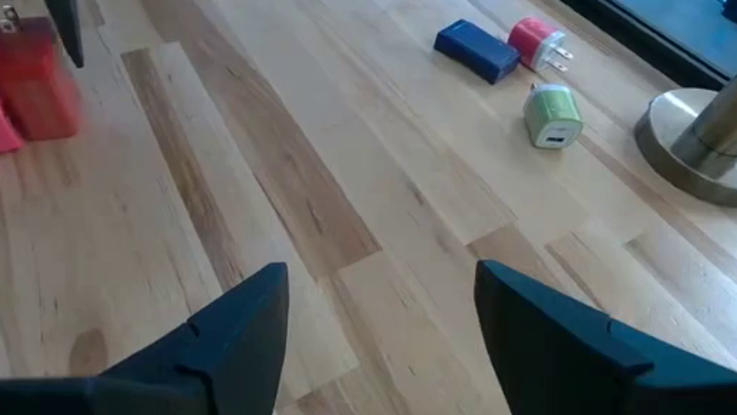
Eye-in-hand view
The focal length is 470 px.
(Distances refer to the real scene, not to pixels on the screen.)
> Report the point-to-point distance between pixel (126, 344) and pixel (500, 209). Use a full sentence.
Taking depth into account, pixel (126, 344) and pixel (500, 209) are 22.0 cm apart.
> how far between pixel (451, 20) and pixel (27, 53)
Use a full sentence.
The distance from pixel (451, 20) to pixel (27, 53) is 32.7 cm.
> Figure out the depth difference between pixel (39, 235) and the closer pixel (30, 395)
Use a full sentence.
Depth-wise, pixel (39, 235) exceeds pixel (30, 395) by 20.3 cm.
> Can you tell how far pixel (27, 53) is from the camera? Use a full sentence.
Looking through the camera, pixel (27, 53) is about 23.9 cm away.
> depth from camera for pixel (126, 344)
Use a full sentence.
Pixel (126, 344) is at a depth of 21.2 cm.
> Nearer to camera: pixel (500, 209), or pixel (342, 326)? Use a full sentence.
Between pixel (500, 209) and pixel (342, 326), the one closer to the camera is pixel (342, 326).
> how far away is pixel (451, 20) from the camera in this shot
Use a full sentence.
The z-distance from the camera to pixel (451, 20) is 41.8 cm.
